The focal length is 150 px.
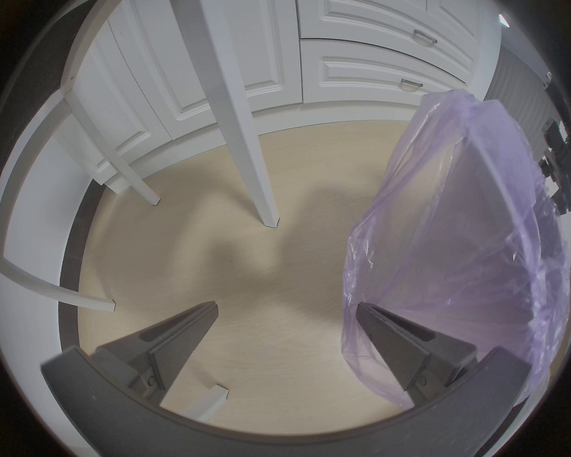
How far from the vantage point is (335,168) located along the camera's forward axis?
0.357 m

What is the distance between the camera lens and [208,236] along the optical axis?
0.308 metres

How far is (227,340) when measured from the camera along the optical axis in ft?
0.712

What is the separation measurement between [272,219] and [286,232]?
0.132 feet

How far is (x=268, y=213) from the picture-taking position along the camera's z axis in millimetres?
258

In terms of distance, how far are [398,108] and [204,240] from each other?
0.771m

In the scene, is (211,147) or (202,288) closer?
(202,288)

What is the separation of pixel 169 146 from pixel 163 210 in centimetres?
21.5

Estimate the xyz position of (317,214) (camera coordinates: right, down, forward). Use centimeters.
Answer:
(6.5, -3.0, 30.6)

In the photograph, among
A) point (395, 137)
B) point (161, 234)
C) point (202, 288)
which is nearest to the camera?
point (202, 288)

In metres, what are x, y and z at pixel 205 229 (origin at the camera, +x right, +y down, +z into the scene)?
(-0.177, 0.000, 0.317)

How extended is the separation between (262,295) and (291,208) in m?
0.178

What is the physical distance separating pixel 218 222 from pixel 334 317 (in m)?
0.291

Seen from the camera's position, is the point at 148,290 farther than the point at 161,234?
No

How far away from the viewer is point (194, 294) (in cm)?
25.7

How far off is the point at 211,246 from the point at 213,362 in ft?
0.723

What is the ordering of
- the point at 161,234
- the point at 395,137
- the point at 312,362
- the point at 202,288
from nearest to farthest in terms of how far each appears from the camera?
the point at 312,362 < the point at 202,288 < the point at 161,234 < the point at 395,137

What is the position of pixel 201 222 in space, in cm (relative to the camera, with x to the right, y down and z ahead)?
(-19.2, -1.4, 32.6)

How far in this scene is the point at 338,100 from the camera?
0.369m

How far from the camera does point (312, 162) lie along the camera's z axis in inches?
14.68

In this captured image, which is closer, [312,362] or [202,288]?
[312,362]

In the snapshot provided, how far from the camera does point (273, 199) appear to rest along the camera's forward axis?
249 mm

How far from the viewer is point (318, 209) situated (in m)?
0.310
